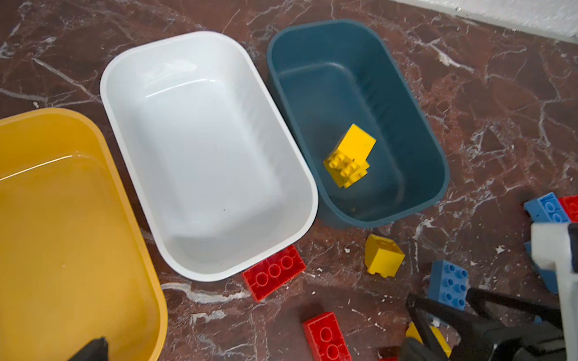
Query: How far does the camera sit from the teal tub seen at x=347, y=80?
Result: about 446 millimetres
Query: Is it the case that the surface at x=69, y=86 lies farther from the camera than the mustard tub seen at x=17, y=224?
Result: yes
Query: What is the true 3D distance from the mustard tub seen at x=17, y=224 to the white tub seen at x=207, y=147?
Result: about 210 millimetres
